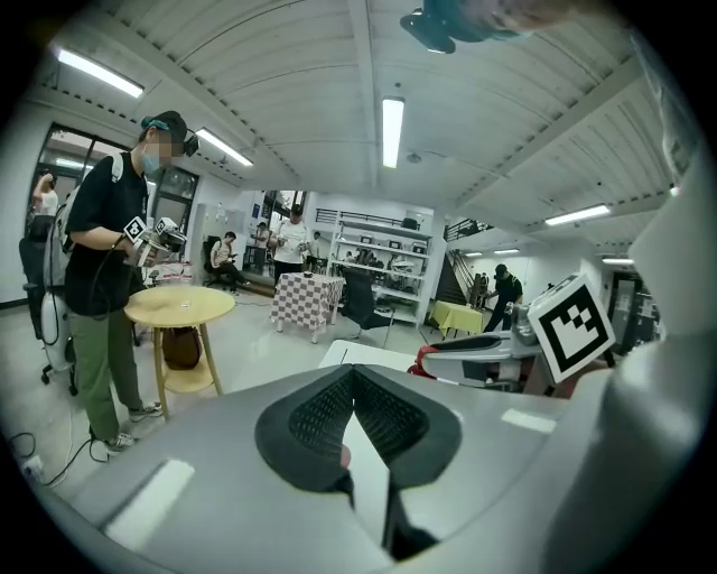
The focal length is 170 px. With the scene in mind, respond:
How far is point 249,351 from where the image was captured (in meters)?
1.593

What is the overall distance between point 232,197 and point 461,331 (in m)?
7.119

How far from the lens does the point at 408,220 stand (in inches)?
128.00

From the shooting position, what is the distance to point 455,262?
5474 millimetres

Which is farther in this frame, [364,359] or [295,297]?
[295,297]

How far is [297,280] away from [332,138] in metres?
2.346

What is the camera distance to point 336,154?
2.660 metres

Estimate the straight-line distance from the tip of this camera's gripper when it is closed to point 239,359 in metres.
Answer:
1.886

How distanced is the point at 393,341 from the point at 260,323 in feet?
6.674

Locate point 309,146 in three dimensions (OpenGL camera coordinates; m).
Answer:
(-0.823, 2.502, -2.483)

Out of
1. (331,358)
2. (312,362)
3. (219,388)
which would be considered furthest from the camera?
(312,362)

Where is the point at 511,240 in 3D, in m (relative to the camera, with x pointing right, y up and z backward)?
(4.731, 1.399, -4.037)

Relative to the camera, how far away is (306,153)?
2.711 meters

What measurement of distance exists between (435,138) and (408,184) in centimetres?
150.5

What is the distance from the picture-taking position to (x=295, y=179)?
380.2 cm

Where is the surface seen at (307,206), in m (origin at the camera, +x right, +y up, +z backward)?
(-1.728, 2.843, -5.646)

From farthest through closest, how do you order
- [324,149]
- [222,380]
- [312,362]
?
1. [324,149]
2. [312,362]
3. [222,380]

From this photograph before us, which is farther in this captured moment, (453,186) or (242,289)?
(242,289)

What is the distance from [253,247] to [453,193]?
5.871 m

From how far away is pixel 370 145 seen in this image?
1.985 meters

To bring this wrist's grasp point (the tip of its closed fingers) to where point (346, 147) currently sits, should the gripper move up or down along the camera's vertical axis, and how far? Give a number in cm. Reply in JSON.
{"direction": "up", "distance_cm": 240.4}

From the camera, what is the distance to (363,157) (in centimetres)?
264.5

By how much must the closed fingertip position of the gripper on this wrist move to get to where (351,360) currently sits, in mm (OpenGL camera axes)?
(-21, -148, -331)

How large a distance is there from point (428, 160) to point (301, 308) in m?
2.992

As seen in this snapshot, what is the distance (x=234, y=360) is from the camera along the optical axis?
1.387m

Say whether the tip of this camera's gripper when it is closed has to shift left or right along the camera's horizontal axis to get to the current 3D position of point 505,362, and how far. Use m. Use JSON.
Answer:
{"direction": "right", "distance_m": 0.132}
